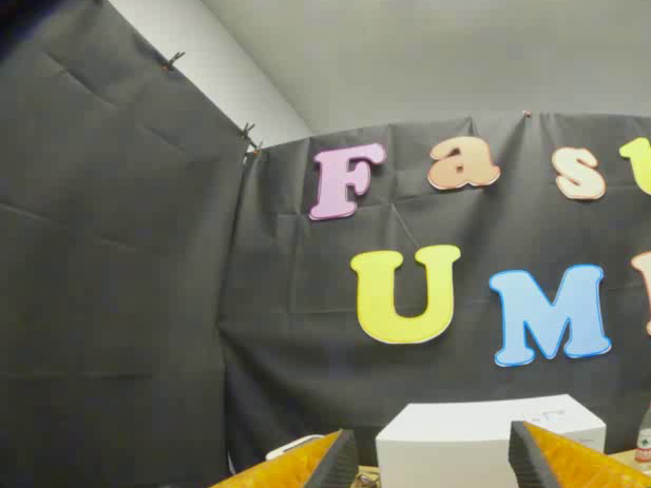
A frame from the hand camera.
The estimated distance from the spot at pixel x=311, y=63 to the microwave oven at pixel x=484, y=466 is 3.0 m.
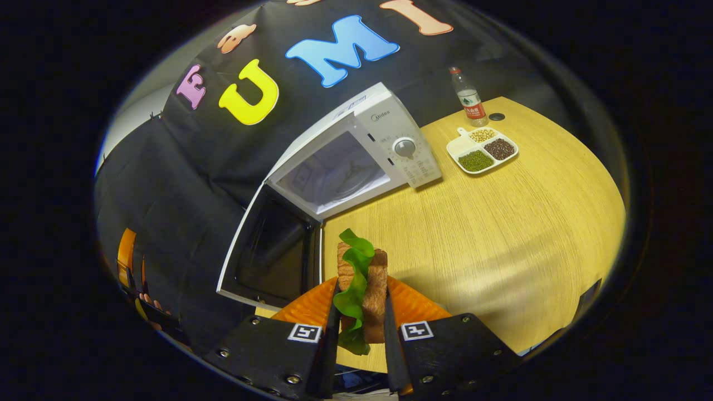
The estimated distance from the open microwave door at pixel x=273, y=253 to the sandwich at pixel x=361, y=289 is 0.3 m.
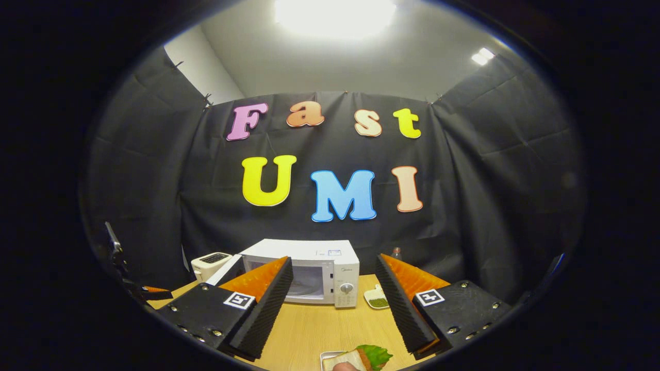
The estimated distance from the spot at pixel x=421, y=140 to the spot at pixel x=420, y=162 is 0.2 m.
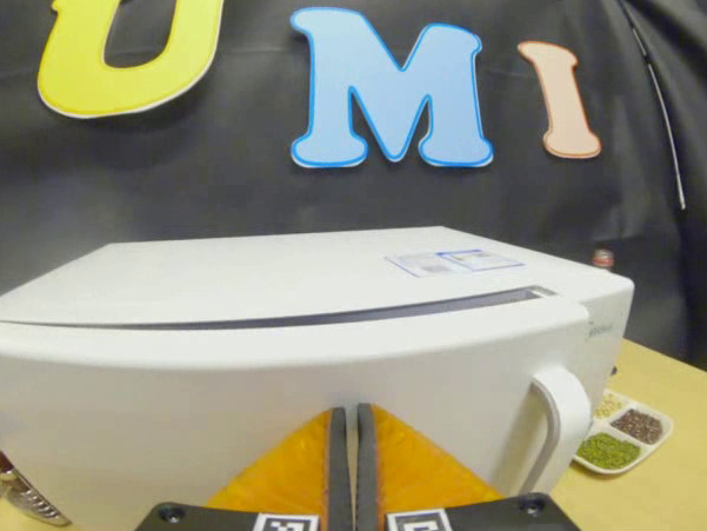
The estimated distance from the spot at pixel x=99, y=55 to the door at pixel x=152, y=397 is 0.6 m.
